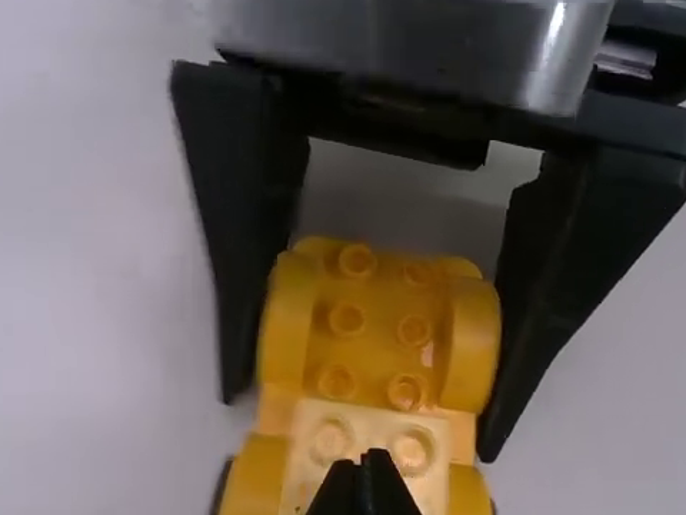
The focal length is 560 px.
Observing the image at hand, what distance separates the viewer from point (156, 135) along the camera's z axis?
0.187m

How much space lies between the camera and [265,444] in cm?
12.1

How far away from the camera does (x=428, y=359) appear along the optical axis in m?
0.134

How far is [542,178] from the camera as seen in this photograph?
0.141 m

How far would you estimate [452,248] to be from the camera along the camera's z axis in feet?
0.576

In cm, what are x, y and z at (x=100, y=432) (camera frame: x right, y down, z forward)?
(-6.2, 4.5, 14.3)

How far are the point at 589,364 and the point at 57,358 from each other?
0.150 metres

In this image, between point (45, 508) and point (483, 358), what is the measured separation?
0.112 m

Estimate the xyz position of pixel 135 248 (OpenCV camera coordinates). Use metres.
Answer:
(-0.062, -0.003, 0.168)

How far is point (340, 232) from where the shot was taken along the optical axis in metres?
0.176

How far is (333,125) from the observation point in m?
0.151

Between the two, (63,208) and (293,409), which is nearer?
(293,409)

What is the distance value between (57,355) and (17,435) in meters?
0.022

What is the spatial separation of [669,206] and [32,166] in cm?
17.7

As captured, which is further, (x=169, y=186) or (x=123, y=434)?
(x=169, y=186)

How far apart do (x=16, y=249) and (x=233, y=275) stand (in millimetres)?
81

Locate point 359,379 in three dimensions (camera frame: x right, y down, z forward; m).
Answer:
(0.004, 0.029, 0.131)

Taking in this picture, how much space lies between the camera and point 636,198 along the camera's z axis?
10.6 centimetres

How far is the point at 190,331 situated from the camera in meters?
0.157

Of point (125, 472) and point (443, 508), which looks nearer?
point (443, 508)

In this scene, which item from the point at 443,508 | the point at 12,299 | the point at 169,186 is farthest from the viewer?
the point at 169,186

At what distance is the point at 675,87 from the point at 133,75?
0.550 ft

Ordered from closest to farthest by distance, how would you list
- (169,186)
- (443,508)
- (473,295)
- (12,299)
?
(443,508) < (473,295) < (12,299) < (169,186)
